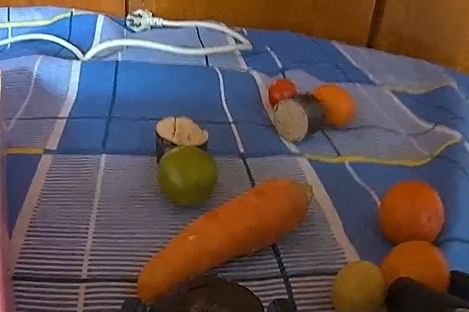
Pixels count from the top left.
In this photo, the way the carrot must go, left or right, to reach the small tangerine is right.
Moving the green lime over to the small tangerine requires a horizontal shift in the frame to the right.
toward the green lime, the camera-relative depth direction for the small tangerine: closer
